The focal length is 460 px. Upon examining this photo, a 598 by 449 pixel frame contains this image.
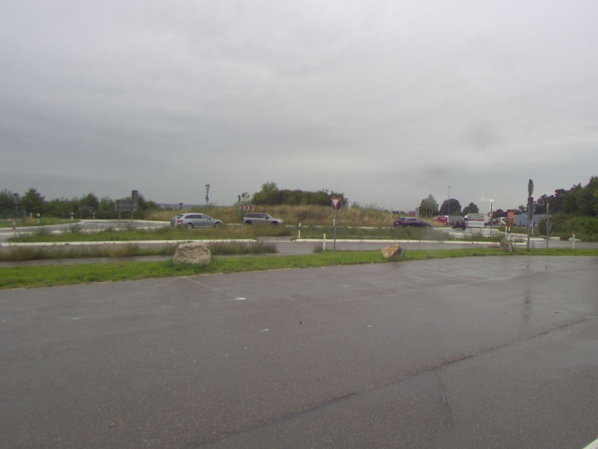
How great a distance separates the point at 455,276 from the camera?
396 inches

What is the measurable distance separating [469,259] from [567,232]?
37.7 metres

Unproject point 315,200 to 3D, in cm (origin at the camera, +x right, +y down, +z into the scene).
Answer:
(247, -335, 6692)

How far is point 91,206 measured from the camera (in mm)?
74016

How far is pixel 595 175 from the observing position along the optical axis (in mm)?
48743

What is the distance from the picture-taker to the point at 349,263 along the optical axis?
12435 mm

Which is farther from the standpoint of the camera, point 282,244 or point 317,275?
point 282,244

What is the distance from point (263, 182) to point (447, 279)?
226 ft

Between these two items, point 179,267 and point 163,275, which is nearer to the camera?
point 163,275

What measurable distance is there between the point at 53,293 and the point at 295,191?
6180 centimetres

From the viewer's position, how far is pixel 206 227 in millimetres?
38333

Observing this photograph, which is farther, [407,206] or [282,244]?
[407,206]

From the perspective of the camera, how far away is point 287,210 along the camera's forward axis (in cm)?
5820

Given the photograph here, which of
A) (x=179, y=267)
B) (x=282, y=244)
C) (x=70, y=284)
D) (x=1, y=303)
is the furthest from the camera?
(x=282, y=244)

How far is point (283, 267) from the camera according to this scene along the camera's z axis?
11.3 m

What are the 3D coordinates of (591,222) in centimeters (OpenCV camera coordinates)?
(3147, -20, 4624)

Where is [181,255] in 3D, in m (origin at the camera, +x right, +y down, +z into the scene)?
(-2.65, 0.67, 10.78)

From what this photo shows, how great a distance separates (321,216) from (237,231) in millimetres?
19960

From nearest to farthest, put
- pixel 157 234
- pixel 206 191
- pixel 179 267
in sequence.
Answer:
1. pixel 179 267
2. pixel 157 234
3. pixel 206 191

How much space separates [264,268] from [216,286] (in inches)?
104

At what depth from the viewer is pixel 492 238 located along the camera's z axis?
34.8m

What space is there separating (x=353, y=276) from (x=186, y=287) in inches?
138

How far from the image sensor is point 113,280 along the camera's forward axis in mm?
9281
